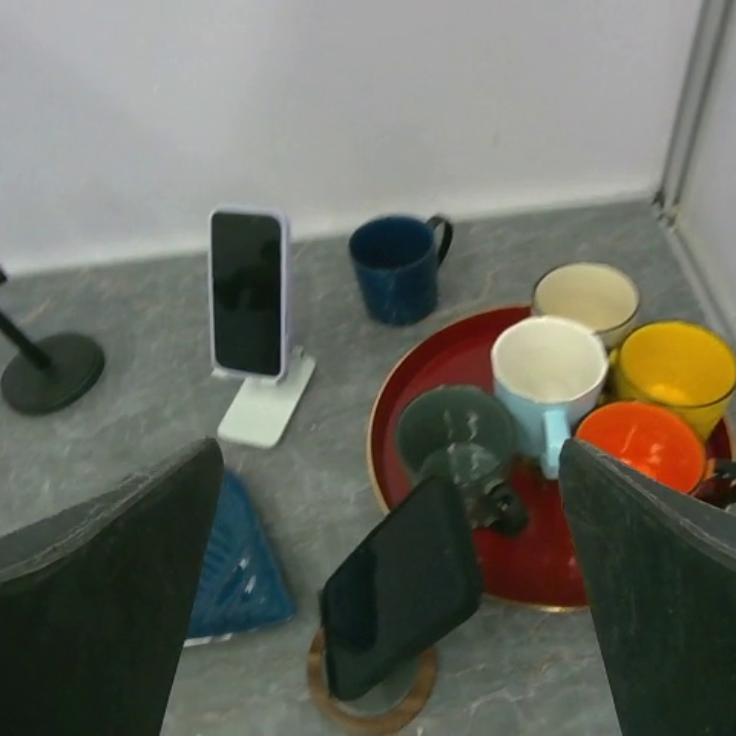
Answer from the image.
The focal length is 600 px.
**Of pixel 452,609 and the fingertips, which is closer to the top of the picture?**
The fingertips are closer to the top edge than pixel 452,609.

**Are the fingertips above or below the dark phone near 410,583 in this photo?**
In the photo, the fingertips are above the dark phone near 410,583.

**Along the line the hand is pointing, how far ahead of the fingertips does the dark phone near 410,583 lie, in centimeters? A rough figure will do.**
The approach depth from the fingertips to the dark phone near 410,583 is about 4 centimeters.

